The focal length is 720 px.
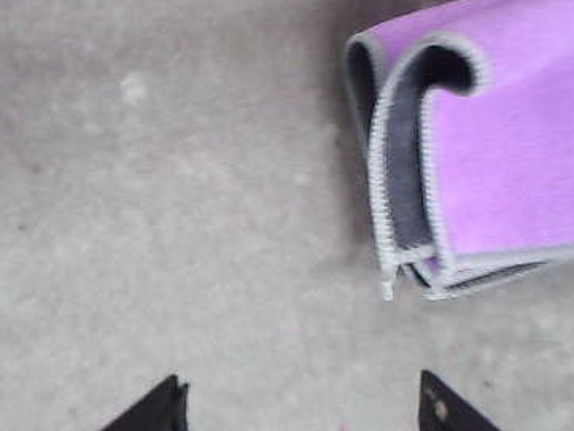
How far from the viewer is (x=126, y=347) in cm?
25.5

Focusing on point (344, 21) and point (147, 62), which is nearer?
point (147, 62)

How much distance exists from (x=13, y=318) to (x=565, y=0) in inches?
9.16

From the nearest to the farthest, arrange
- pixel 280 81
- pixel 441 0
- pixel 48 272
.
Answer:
pixel 48 272
pixel 280 81
pixel 441 0

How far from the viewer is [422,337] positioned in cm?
29.7

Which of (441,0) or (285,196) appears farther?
(441,0)

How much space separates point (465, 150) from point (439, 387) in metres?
0.177

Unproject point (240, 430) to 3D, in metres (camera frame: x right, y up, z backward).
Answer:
(-0.017, -0.080, -0.270)

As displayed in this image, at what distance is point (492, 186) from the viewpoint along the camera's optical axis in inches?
11.43

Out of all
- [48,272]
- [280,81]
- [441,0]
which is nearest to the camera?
[48,272]

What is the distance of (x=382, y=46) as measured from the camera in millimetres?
263

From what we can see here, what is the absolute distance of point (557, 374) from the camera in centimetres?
32.0

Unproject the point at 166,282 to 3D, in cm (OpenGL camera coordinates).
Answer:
(-4.4, -2.4, -26.1)

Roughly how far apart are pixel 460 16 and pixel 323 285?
0.375ft

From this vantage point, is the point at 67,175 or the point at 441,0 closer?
the point at 67,175

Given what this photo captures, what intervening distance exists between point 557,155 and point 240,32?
5.56 inches

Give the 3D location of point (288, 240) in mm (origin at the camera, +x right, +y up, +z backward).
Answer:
(1, -10, -277)

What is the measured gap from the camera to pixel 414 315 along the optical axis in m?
0.296

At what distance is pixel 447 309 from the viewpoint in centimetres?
30.1

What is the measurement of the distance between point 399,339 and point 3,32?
7.30 inches

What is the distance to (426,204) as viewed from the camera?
278mm

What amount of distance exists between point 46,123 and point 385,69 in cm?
12.0

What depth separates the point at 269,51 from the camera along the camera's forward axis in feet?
0.899
